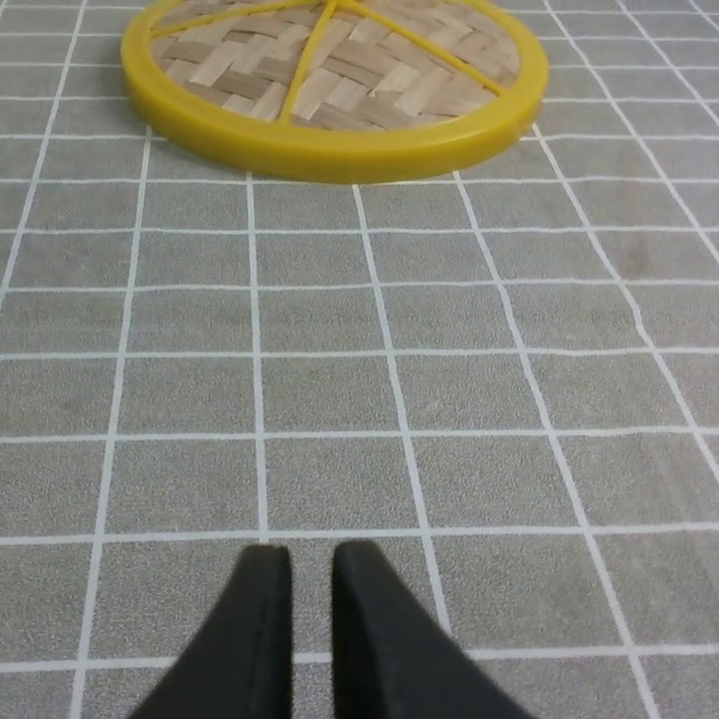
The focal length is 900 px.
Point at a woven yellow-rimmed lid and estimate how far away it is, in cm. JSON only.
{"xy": [339, 91], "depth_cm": 43.4}
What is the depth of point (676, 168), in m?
0.435
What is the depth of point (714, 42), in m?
0.544
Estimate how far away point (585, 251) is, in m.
0.383
